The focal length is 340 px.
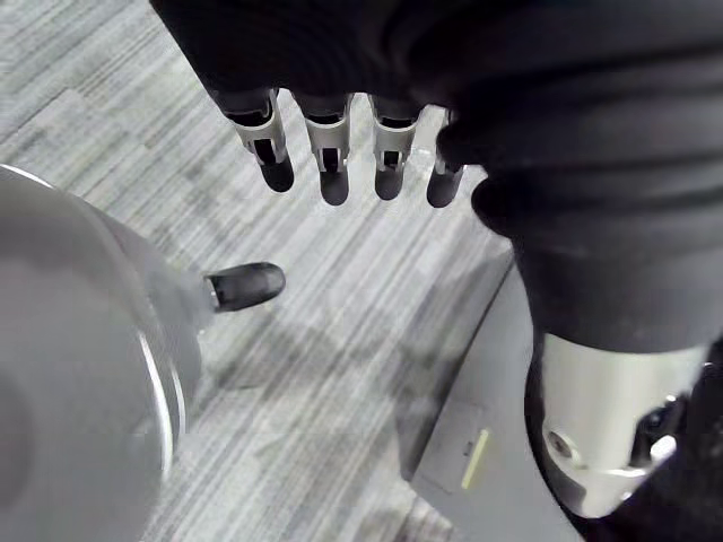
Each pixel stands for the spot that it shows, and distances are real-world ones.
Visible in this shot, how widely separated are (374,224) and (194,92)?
0.369m

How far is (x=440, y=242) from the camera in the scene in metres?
0.683

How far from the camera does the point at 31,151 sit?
18.64 inches

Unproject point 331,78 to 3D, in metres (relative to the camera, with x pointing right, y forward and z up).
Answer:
(-0.009, 0.077, 0.045)

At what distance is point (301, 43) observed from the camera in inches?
2.57

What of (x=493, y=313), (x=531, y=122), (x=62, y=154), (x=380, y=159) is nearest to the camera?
(x=531, y=122)

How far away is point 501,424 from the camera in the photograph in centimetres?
50.0

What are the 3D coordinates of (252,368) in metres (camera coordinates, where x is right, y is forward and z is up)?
(-0.185, 0.532, -0.139)

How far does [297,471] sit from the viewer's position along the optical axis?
1.761ft

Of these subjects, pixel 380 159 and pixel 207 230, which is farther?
pixel 207 230

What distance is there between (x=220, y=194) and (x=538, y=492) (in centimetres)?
60.4

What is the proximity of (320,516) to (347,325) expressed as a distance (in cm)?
30.4

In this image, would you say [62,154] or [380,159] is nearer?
[380,159]

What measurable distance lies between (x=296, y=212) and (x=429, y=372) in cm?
37.9

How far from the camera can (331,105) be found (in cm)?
11.8

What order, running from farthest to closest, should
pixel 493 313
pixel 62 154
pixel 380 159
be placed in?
pixel 493 313 > pixel 62 154 > pixel 380 159

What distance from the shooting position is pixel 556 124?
0.040 metres

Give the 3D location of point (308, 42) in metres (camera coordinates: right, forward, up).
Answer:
(-0.011, 0.063, 0.044)

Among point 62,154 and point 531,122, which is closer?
point 531,122

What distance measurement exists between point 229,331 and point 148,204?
0.226 meters

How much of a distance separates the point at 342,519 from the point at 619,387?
2.026ft

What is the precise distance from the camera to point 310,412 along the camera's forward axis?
0.554 meters

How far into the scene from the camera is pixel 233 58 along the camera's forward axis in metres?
0.080
